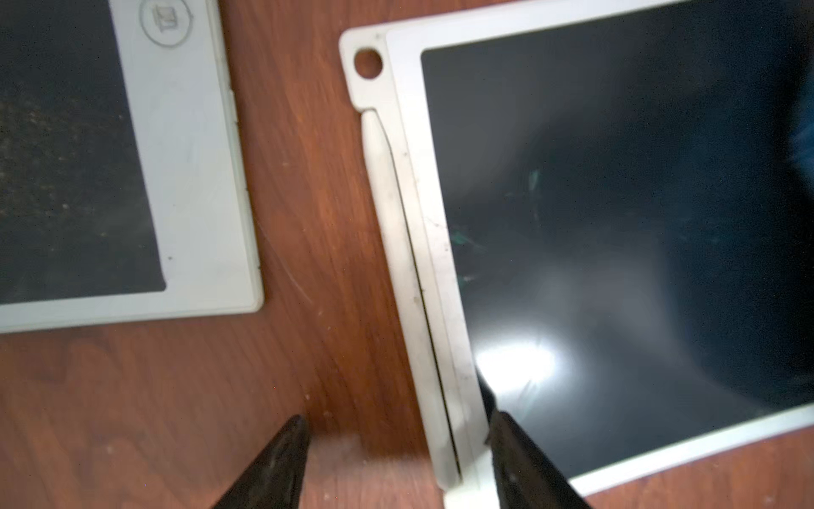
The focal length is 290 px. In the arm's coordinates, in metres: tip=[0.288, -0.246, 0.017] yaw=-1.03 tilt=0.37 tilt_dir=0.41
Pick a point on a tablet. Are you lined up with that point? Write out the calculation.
Tablet: at (128, 234)
Going straight down, the gripper lands at: (399, 414)
Error right in the image ≈ -0.083 m
Error up in the image ≈ 0.059 m
Image right, in the arm's axes = (cos(yaw), sin(yaw)) = (cos(-1.03), sin(-1.03)) = (0.515, -0.857)
Image up, in the arm's axes = (-sin(yaw), cos(yaw)) = (0.857, 0.515)
Move = error right * image right + error up * image up = -0.083 * (0.515, -0.857) + 0.059 * (0.857, 0.515) = (0.008, 0.102) m
Goal = tip + move = (0.288, -0.246) + (0.008, 0.102) = (0.296, -0.144) m
Distance to move = sqrt(0.008^2 + 0.102^2) = 0.102 m
Lined up (within 0.02 m)? 0.102 >= 0.02, so no
